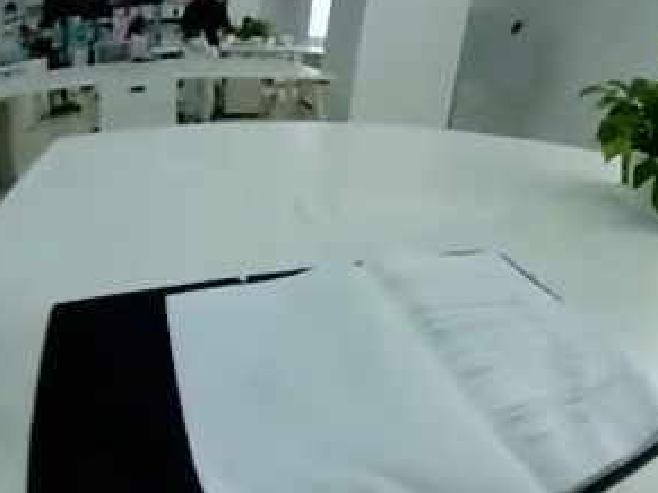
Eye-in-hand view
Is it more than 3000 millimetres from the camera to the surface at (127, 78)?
no
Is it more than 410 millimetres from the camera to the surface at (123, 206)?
yes
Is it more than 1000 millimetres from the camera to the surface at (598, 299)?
no
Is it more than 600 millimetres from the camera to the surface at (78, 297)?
no
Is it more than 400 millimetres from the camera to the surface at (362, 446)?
no
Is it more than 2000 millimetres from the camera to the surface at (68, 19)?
yes
